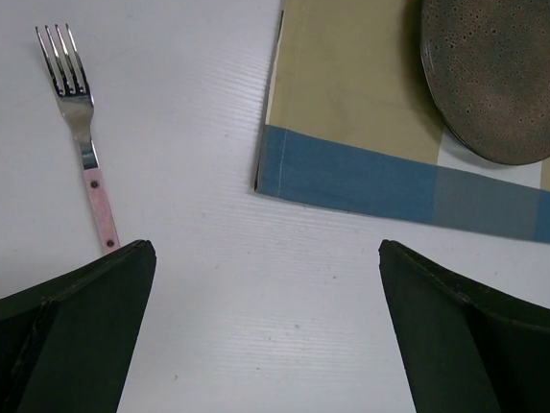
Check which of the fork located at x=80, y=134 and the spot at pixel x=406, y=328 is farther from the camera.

Probably the fork located at x=80, y=134.

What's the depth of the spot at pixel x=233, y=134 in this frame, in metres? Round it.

Looks like 0.32 m.

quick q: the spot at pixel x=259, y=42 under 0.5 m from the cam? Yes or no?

Yes.

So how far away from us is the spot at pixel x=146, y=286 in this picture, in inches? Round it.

About 6 in.

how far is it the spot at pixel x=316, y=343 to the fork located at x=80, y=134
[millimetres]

It comes to 269 mm.

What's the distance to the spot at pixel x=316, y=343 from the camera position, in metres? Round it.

Roughly 0.35 m from the viewpoint.

